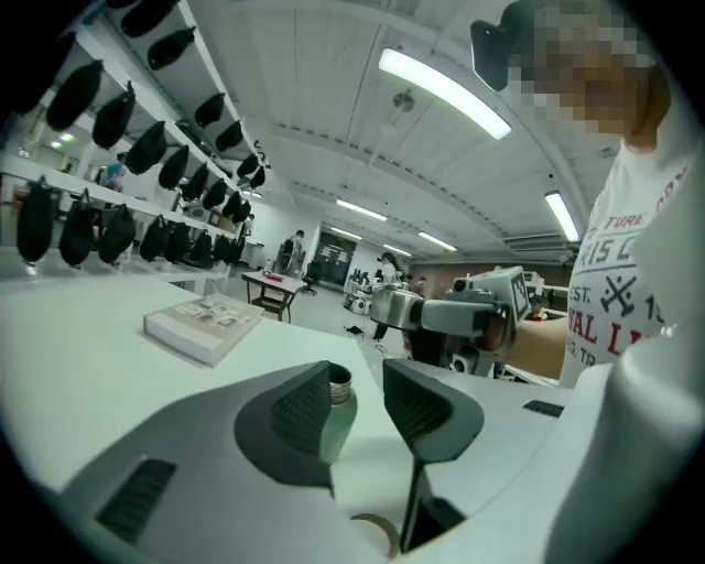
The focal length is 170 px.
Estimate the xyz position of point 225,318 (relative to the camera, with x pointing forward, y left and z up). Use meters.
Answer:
(0.317, 0.293, -0.089)

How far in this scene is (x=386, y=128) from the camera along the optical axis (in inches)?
55.18

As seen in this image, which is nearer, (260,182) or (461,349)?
(461,349)

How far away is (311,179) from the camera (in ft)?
11.601

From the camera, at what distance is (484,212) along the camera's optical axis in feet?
8.535

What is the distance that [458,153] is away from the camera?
1.640m

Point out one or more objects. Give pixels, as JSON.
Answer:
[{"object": "pale green bottle", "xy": [339, 431]}]

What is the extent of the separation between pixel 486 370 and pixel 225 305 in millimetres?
556

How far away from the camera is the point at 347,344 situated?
0.510 m

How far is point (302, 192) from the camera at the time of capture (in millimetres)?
4000

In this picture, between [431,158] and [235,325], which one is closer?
[235,325]

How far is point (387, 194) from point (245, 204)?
2.858 m

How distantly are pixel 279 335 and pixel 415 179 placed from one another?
297.0 cm

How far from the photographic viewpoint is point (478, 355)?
0.161 metres

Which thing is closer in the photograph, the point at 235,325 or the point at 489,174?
the point at 235,325

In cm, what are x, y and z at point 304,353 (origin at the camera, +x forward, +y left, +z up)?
(37.8, 12.2, -17.9)

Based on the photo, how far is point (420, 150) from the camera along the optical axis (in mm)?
1857

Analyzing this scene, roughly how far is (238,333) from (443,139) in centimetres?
257.0
